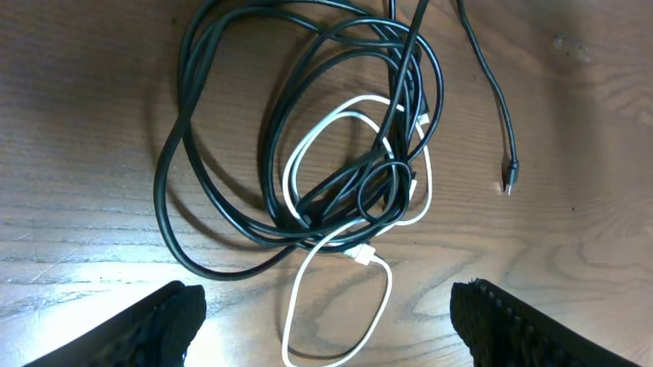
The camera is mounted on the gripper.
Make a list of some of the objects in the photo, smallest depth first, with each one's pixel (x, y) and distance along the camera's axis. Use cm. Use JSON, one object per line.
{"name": "white cable", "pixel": [289, 184], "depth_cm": 20.7}
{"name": "black cable", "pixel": [375, 187], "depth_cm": 23.5}
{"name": "black cable", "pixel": [510, 172], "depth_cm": 32.6}

